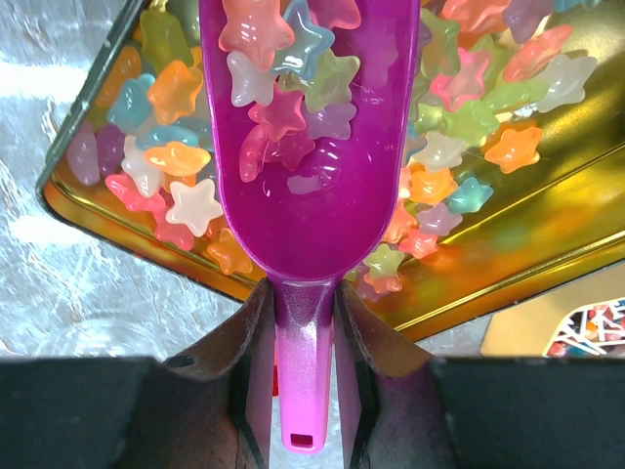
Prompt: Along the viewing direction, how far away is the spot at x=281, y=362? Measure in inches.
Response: 5.6 in.

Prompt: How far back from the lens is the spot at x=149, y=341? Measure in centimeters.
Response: 23.3 cm.

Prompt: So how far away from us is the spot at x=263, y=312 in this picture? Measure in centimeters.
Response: 10.9 cm.

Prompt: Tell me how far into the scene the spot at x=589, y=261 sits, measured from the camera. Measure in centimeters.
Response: 14.8 cm.

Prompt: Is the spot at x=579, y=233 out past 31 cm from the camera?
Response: No.

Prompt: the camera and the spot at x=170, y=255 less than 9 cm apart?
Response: No.

